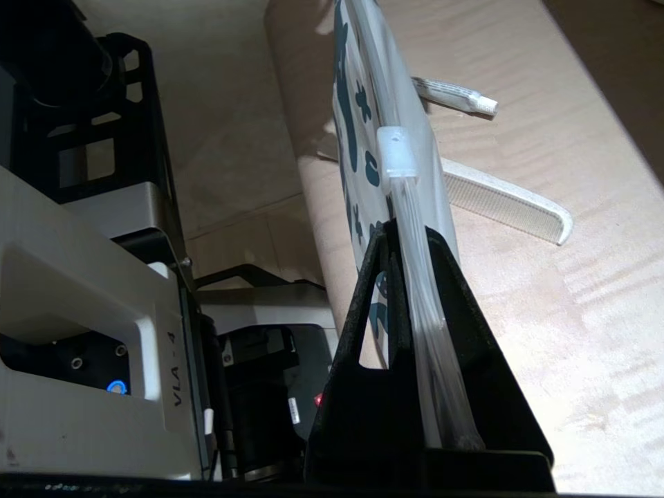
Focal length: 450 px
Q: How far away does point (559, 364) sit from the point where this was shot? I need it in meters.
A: around 0.219m
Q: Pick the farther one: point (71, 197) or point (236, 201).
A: point (236, 201)
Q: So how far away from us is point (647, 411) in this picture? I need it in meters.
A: around 0.203m
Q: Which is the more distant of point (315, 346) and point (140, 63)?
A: point (315, 346)
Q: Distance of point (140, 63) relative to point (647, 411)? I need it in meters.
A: around 0.559m
